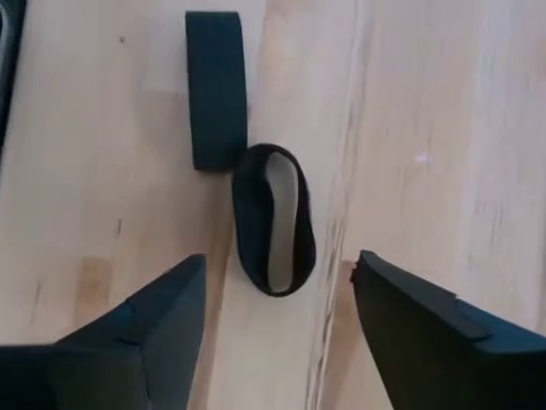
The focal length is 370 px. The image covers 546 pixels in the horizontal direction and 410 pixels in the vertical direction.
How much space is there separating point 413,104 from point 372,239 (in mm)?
56

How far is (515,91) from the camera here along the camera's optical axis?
0.505ft

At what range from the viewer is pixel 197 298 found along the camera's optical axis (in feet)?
0.284

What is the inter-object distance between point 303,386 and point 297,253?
2.04 inches

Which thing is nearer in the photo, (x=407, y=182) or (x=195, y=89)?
(x=195, y=89)

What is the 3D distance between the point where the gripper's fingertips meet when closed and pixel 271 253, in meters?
0.034

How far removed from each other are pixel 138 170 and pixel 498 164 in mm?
143

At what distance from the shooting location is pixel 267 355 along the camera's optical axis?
14.3 centimetres

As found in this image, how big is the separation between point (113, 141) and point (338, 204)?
0.300 feet

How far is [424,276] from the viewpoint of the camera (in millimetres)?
149

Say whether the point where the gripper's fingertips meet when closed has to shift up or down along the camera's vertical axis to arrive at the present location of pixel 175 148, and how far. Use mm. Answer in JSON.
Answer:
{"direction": "up", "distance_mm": 41}

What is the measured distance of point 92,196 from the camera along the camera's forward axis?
0.139 m

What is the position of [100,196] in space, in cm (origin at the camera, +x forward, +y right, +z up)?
(14.0, -6.7, 0.3)

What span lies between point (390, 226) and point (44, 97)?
0.475ft

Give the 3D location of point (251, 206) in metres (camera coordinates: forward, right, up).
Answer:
(0.136, -0.008, -0.001)

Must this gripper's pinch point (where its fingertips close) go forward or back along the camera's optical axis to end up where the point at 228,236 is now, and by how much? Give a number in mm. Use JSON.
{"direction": "forward", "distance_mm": 33}

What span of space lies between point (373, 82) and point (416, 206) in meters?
0.052

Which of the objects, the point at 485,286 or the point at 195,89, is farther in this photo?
the point at 485,286

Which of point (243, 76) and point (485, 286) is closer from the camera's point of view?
point (243, 76)

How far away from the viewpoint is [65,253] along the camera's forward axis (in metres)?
0.138

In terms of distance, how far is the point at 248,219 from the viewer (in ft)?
0.450

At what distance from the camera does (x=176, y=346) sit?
0.073m

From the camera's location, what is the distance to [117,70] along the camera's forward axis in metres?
0.141

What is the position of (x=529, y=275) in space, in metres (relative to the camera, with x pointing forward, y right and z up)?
(0.152, 0.102, -0.028)

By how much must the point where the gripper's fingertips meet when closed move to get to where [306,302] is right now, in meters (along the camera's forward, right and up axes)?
(0.035, 0.009, -0.019)
